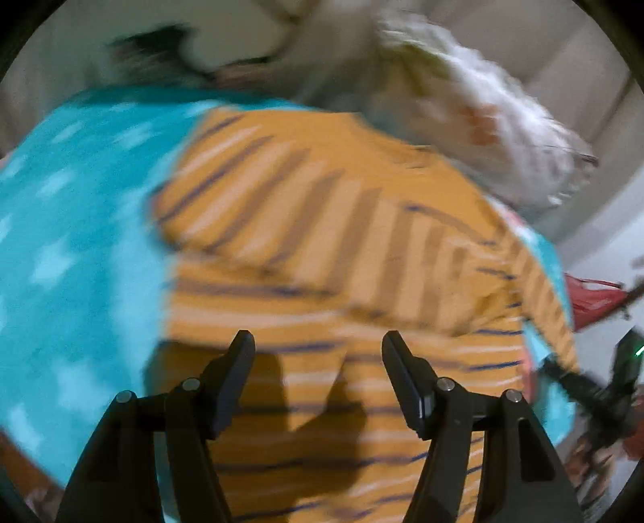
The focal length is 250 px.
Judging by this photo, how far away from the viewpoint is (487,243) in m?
0.279

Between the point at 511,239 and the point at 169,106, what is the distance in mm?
547

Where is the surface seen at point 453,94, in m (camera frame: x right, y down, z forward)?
(0.182, -0.236, 0.234)

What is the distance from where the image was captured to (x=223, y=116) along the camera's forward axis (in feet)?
0.768

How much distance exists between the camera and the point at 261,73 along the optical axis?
26.9 cm

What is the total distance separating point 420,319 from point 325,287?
0.280ft

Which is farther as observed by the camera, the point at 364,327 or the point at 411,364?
the point at 364,327

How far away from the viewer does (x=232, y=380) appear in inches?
3.21

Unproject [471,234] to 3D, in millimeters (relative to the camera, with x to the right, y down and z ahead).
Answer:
(195, -44, 270)

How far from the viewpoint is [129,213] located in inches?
6.71

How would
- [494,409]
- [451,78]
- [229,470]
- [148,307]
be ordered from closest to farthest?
[494,409] → [229,470] → [148,307] → [451,78]

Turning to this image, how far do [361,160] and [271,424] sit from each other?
0.259 m

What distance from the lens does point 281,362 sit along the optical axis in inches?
5.81

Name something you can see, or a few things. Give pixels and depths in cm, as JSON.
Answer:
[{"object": "orange striped shirt", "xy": [322, 250], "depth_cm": 18.7}]

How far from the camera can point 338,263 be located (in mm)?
186

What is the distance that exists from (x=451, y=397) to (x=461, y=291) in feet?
0.631

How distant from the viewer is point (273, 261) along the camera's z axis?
0.174 metres
